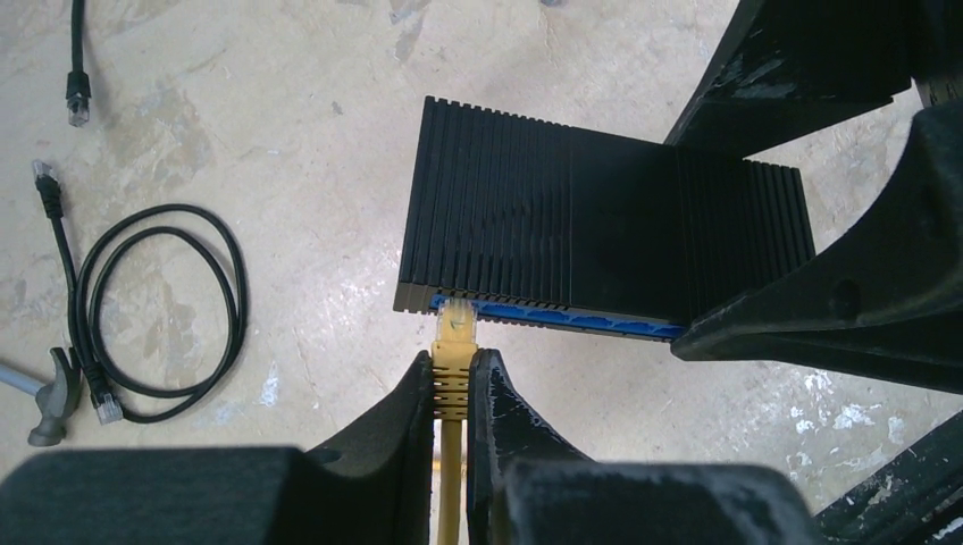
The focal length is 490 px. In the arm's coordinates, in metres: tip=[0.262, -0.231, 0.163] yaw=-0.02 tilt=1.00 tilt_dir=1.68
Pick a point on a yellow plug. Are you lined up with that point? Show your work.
Yellow plug: pixel (452, 346)
Going straight down, the gripper lands at: (520, 353)
Offset right in the image ≈ 0.000 m
Offset up in the image ≈ 0.003 m
Image right, in the arm's axes = (cos(yaw), sin(yaw)) = (cos(-0.02), sin(-0.02)) = (1.000, -0.020)
Image up, in the arm's axes = (-sin(yaw), cos(yaw)) = (0.020, 1.000)
Move = offset right × image right + offset up × image up = 0.000 × (1.000, -0.020) + 0.003 × (0.020, 1.000) = (0.000, 0.003) m
Target = tip + move = (0.262, -0.231) + (0.000, 0.003) = (0.262, -0.228) m
Length of the move = √(0.000² + 0.003²) = 0.003 m
Lined up (within 0.02 m)? 0.003 < 0.02, so yes
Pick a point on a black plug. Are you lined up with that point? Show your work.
Black plug: pixel (78, 82)
Going straight down, the gripper lands at: (520, 353)
Offset right in the image ≈ -0.313 m
Offset up in the image ≈ 0.188 m
Image right, in the arm's axes = (cos(yaw), sin(yaw)) = (cos(-0.02), sin(-0.02)) = (1.000, -0.020)
Image up, in the arm's axes = (-sin(yaw), cos(yaw)) = (0.020, 1.000)
Move = offset right × image right + offset up × image up = -0.313 × (1.000, -0.020) + 0.188 × (0.020, 1.000) = (-0.309, 0.194) m
Target = tip + move = (0.262, -0.231) + (-0.309, 0.194) = (-0.047, -0.037) m
Length of the move = √((-0.309)² + 0.194²) = 0.365 m
Lined up (within 0.02 m)? 0.365 ≥ 0.02, so no
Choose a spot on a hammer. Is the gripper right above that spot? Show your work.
Hammer: pixel (58, 394)
Going straight down, the gripper lands at: (520, 353)
Offset right in the image ≈ -0.310 m
Offset up in the image ≈ -0.031 m
Image right, in the arm's axes = (cos(yaw), sin(yaw)) = (cos(-0.02), sin(-0.02)) = (1.000, -0.020)
Image up, in the arm's axes = (-sin(yaw), cos(yaw)) = (0.020, 1.000)
Move = offset right × image right + offset up × image up = -0.310 × (1.000, -0.020) + (-0.031) × (0.020, 1.000) = (-0.311, -0.025) m
Target = tip + move = (0.262, -0.231) + (-0.311, -0.025) = (-0.049, -0.256) m
Length of the move = √((-0.311)² + (-0.025)²) = 0.312 m
Lined up (within 0.02 m)? 0.312 ≥ 0.02, so no
